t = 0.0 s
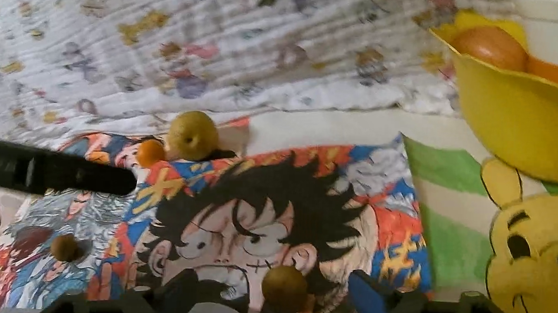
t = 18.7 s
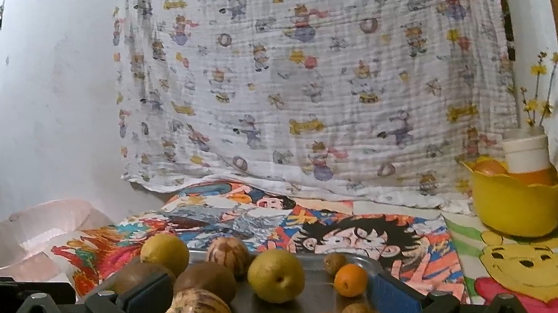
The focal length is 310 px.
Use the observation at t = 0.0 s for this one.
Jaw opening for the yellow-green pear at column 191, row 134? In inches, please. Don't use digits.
two inches
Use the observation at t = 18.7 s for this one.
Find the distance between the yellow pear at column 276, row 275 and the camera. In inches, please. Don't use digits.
eleven inches
